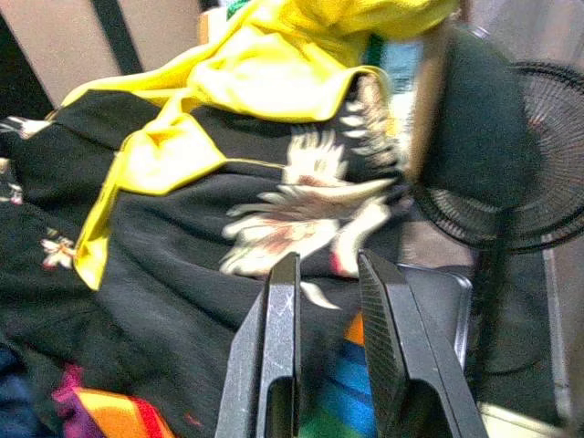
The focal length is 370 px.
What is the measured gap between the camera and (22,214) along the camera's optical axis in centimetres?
25.1

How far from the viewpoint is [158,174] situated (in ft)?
0.693

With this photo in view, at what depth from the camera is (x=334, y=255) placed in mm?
178

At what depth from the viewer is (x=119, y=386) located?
0.484 ft

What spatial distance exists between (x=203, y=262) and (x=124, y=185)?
0.272 feet

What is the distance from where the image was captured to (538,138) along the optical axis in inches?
23.89

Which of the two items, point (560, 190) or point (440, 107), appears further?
point (560, 190)

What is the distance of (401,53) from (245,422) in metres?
0.304

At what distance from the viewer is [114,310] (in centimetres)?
17.0

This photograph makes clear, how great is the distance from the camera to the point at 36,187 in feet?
0.882

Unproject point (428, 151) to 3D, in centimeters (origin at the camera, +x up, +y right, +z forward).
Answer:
(6.4, 14.2, 37.6)

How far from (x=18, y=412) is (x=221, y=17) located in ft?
1.171

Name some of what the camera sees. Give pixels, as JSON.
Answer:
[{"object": "round black wire-grille fan", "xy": [538, 174]}]

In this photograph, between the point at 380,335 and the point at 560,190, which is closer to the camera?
the point at 380,335

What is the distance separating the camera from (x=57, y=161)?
0.273 m

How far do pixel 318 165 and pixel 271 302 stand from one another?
0.131m

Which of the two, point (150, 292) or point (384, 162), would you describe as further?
point (384, 162)

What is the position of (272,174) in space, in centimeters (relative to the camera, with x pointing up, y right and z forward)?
(2.2, -0.9, 20.3)
